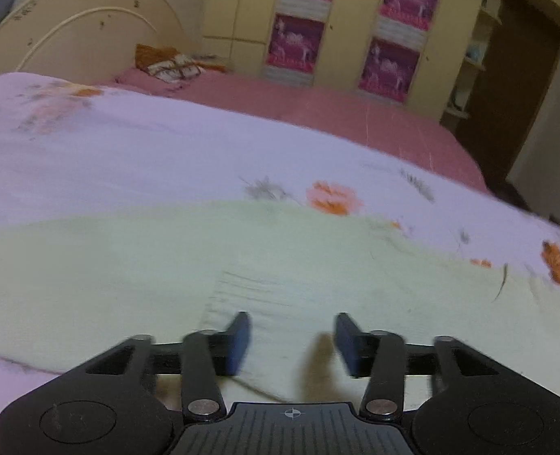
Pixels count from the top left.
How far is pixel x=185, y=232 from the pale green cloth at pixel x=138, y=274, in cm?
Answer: The vector from pixel x=185, y=232 to the pale green cloth at pixel x=138, y=274 has a length of 5.1 cm.
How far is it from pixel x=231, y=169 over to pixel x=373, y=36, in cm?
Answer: The distance of pixel x=231, y=169 from pixel x=373, y=36 is about 227.6 cm.
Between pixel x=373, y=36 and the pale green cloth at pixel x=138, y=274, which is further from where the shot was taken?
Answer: Measured from the camera, the farther of the pale green cloth at pixel x=138, y=274 and pixel x=373, y=36 is pixel x=373, y=36.
